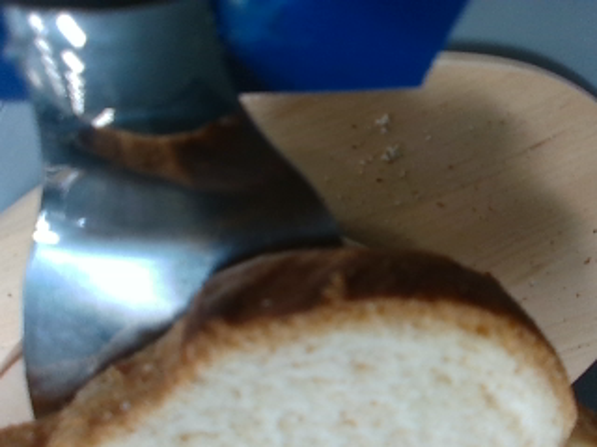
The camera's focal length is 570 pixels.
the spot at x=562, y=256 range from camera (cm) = 13.3
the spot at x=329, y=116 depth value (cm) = 11.6
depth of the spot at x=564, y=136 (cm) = 12.0
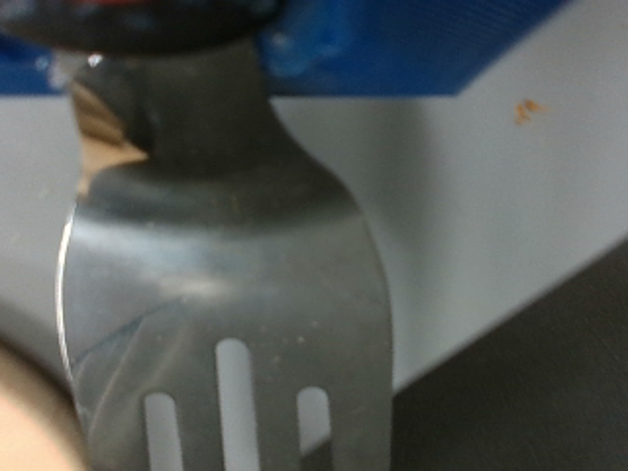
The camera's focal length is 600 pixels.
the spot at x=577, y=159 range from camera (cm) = 12.7
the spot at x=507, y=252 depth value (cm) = 13.5
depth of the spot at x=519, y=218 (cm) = 13.2
